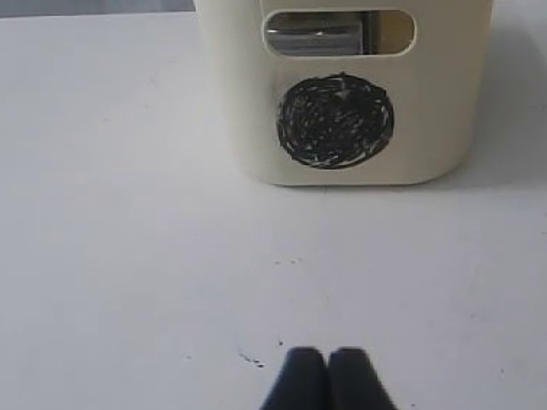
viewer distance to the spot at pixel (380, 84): 39 centimeters
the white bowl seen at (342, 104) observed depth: No white bowl in this image
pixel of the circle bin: (341, 52)
